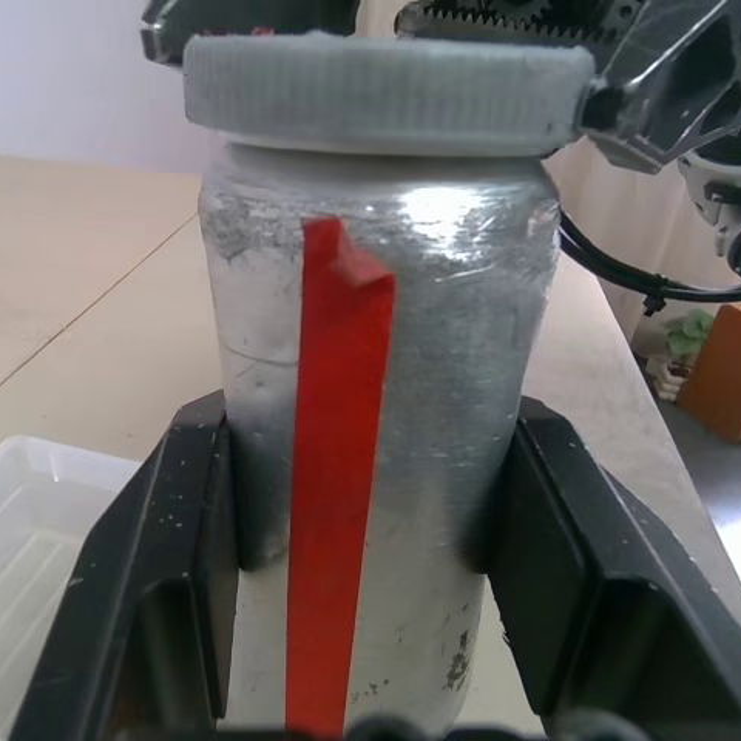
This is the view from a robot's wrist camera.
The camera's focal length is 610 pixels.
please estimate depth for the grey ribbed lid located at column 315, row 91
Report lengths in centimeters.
5.7
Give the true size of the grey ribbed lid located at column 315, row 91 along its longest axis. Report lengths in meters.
0.041
